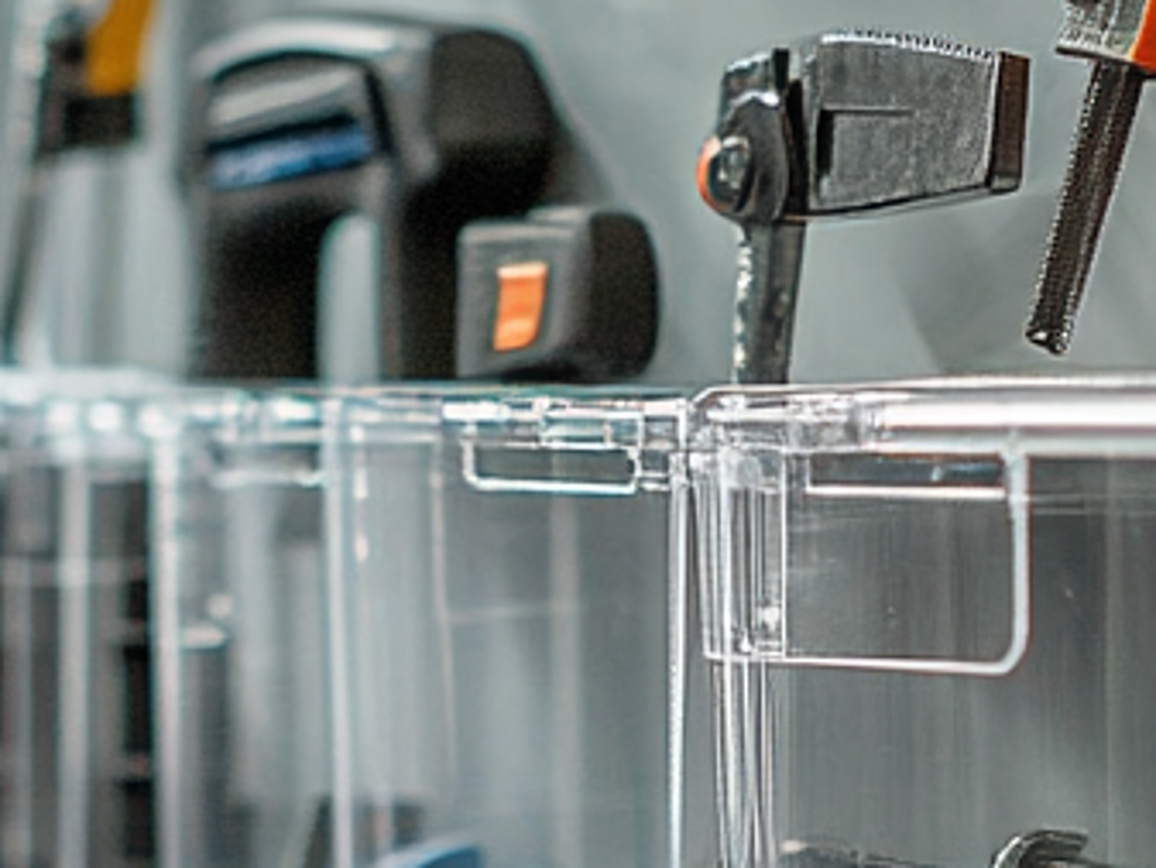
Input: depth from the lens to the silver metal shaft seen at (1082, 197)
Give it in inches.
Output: ~57 in
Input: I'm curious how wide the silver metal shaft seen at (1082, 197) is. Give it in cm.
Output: ~1 cm
